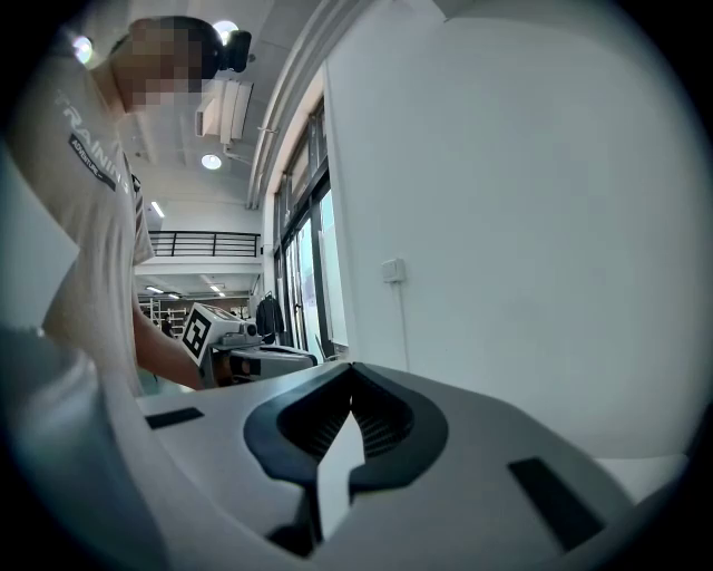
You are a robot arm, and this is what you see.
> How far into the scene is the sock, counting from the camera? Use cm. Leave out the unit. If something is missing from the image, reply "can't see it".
can't see it
